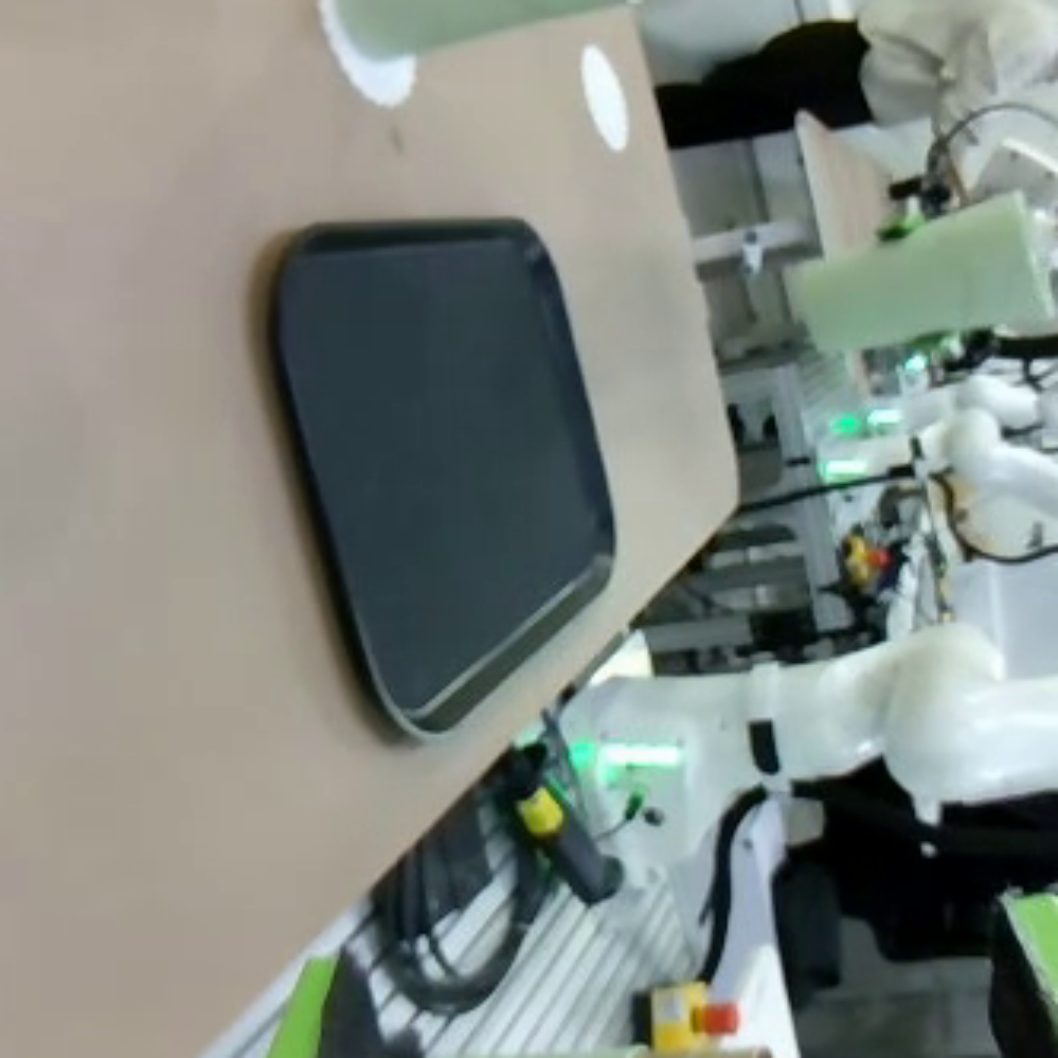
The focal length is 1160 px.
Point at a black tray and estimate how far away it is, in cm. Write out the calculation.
Position in the image: (424, 357)
Opposite edges: (392, 224), (503, 678)
Apparent size = √((503 - 392)² + (678 - 224)²) = 467 px
Physical size ≈ 26.1 cm
Depth = focal length · physical size / apparent size = 1160 · 26.1 / 467 = 64.8 cm
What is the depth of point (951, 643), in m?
1.03
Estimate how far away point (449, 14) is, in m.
0.59
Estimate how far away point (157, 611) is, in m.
0.42
